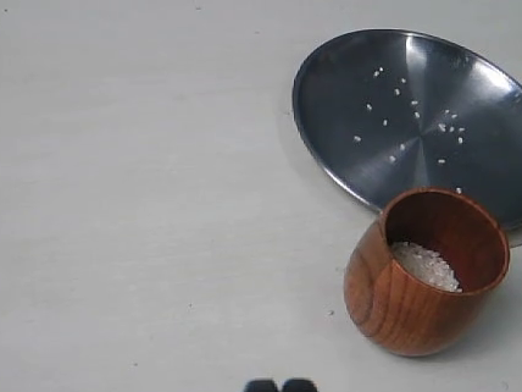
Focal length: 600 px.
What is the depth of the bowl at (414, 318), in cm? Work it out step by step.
True size ≈ 9.1 cm
Edge pixels: (374, 341), (472, 200)
Apparent size = √((472 - 374)² + (341 - 200)²) = 172 px
Depth = focal length × true size / apparent size = 600 × 9.1 / 172 = 31.7 cm
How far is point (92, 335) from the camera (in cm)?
32.4
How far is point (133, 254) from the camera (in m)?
0.356
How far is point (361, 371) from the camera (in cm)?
34.1
